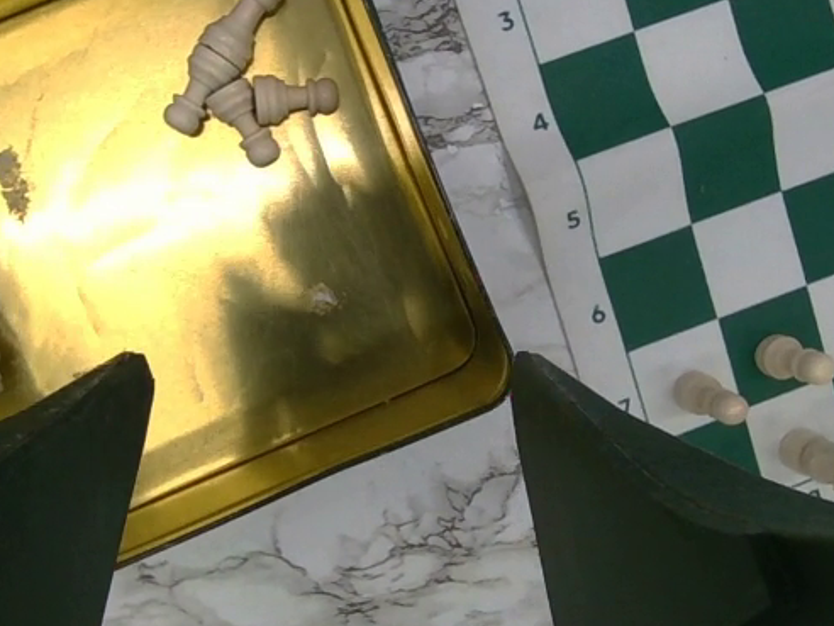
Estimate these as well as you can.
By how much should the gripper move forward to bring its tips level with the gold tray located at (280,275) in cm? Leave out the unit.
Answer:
8.3
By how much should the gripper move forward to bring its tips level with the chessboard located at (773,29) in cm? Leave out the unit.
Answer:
15.4
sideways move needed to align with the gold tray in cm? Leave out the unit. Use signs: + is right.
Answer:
-2.1
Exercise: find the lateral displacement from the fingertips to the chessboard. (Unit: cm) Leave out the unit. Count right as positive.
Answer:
15.6
